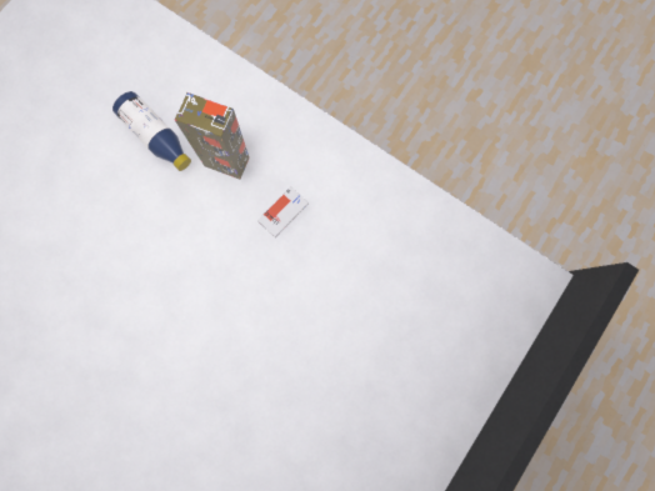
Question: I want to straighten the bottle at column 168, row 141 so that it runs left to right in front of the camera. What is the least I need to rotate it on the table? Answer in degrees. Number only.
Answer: 45

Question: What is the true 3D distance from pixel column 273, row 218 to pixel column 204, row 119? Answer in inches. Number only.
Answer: 9

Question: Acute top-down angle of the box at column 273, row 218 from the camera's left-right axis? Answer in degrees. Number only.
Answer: 47

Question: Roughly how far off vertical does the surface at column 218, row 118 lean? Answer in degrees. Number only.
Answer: 90

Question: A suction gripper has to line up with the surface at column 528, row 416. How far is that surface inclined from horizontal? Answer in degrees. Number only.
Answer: 90

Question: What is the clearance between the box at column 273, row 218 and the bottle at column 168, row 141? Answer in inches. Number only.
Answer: 6

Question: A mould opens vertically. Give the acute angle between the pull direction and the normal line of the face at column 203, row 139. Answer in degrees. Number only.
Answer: 90

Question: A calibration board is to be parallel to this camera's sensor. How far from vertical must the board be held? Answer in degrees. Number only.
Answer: 81

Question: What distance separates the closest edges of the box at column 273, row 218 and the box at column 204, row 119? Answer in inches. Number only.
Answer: 3

